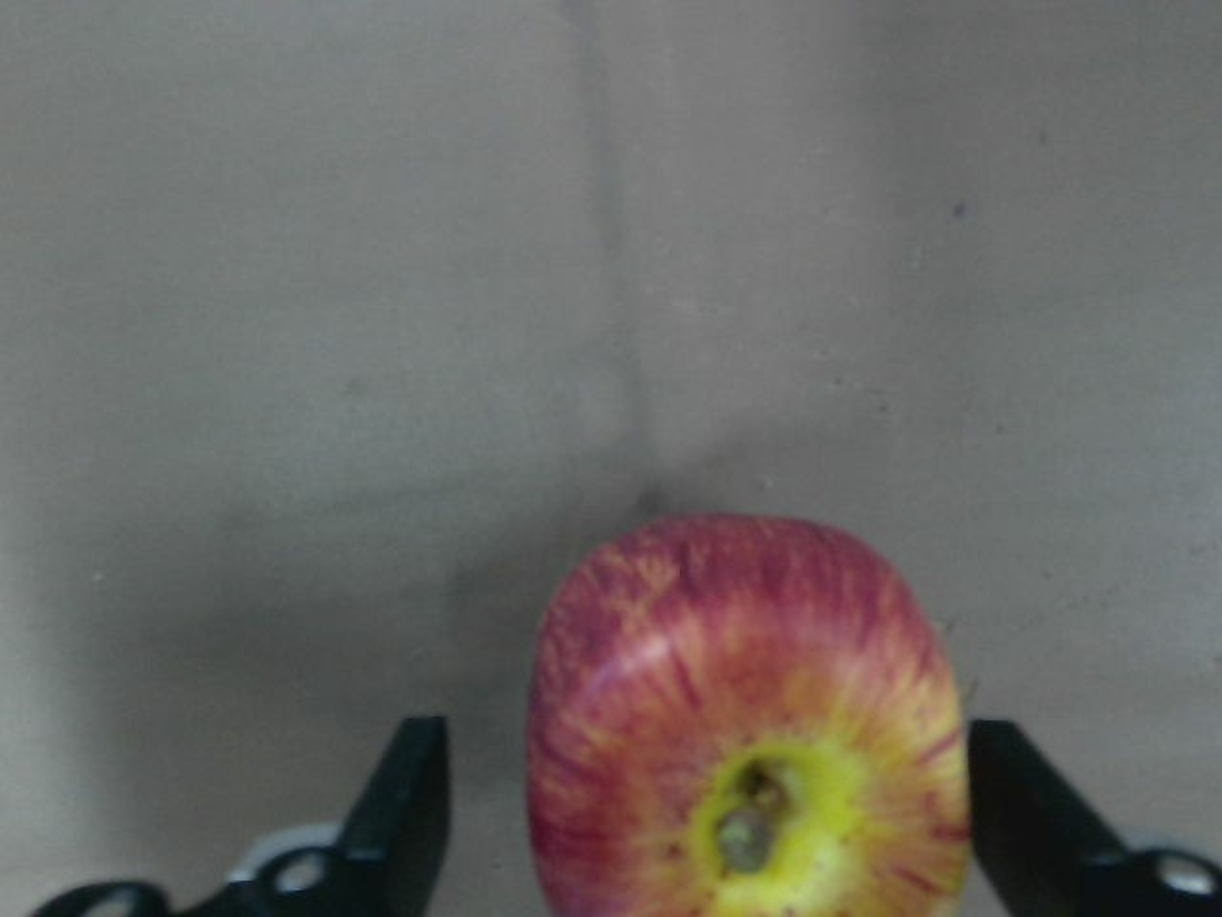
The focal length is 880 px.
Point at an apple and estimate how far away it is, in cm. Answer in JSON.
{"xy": [745, 730], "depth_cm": 12.2}
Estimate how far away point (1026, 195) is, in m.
0.18
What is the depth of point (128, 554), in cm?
18.1
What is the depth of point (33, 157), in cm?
17.2
